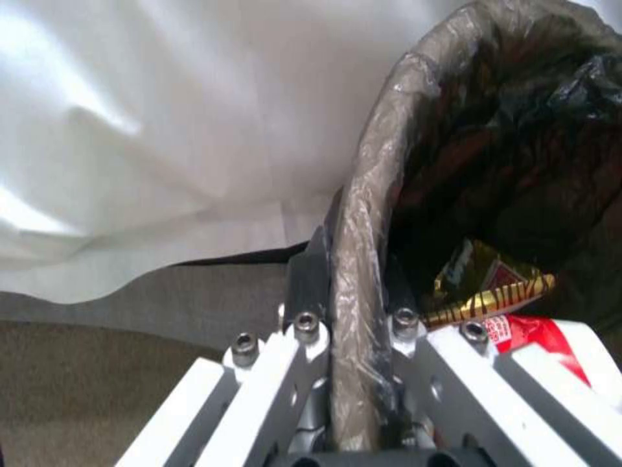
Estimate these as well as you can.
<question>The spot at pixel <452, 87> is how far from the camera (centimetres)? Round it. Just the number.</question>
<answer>13</answer>
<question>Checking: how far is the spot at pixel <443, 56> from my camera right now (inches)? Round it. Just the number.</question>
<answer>5</answer>
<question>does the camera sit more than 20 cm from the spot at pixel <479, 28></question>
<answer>Nope.</answer>
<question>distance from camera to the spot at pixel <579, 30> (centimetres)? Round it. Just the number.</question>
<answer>14</answer>
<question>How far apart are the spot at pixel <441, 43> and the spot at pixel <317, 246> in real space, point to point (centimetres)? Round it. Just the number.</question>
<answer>8</answer>
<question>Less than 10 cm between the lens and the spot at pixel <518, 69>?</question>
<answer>Nope.</answer>
